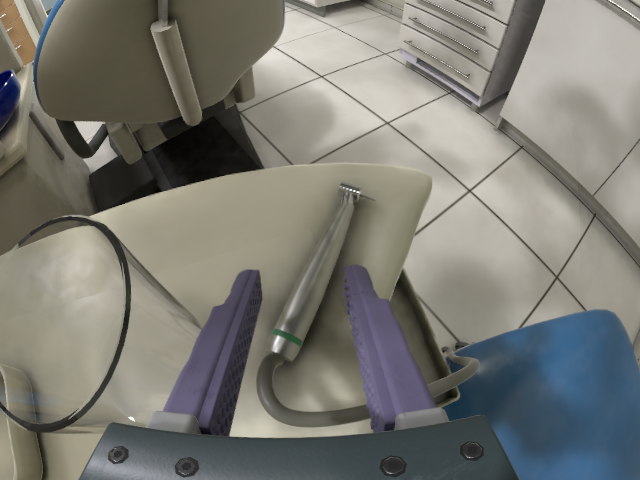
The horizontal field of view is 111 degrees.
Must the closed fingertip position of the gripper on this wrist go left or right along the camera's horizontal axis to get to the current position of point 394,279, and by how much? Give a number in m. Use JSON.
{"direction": "right", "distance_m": 0.058}

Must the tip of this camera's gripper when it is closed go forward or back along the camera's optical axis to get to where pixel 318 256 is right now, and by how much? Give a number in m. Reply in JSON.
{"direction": "forward", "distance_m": 0.029}

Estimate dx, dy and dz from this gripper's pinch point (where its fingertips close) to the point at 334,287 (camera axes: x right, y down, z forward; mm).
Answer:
(18, 8, 37)

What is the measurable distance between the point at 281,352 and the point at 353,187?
119 mm

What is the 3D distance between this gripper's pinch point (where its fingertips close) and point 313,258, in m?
0.03

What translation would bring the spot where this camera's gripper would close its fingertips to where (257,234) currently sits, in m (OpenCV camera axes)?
(-0.034, -0.025, 0.056)

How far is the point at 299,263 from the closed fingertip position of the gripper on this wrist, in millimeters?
46

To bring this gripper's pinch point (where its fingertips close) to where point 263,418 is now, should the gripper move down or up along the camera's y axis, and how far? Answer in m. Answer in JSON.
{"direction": "down", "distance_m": 0.077}

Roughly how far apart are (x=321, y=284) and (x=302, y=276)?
12mm

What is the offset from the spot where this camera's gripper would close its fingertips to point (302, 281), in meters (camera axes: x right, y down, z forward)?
(-0.001, 0.002, 0.021)

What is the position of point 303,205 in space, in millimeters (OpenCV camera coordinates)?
(-12, -25, 235)

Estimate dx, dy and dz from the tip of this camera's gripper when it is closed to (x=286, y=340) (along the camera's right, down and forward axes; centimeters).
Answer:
(-0.9, 3.2, 0.3)

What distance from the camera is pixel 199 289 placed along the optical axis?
7.98 inches

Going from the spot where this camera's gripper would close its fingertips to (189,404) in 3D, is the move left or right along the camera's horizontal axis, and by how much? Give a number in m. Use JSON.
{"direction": "left", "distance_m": 0.025}

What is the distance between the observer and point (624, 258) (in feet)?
3.19

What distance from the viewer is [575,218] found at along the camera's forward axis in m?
1.07

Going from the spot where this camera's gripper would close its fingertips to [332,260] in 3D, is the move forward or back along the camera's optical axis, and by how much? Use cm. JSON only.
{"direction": "forward", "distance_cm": 3.1}

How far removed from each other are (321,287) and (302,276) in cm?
1.3

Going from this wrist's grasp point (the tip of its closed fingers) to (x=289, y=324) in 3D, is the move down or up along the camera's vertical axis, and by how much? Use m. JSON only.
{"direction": "down", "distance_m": 0.024}

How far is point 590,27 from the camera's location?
2.164ft
